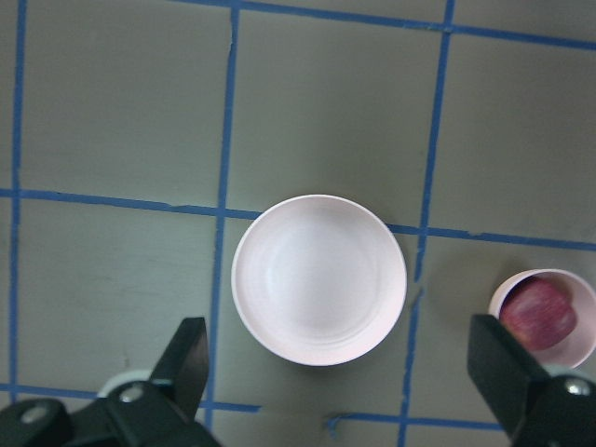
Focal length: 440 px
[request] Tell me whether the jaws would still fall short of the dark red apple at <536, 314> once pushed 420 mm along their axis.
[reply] Nope.
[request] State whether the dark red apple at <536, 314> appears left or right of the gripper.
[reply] I'm going with right.
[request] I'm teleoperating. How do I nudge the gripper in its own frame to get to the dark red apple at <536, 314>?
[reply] It's 234 mm right, 125 mm down and 301 mm forward.
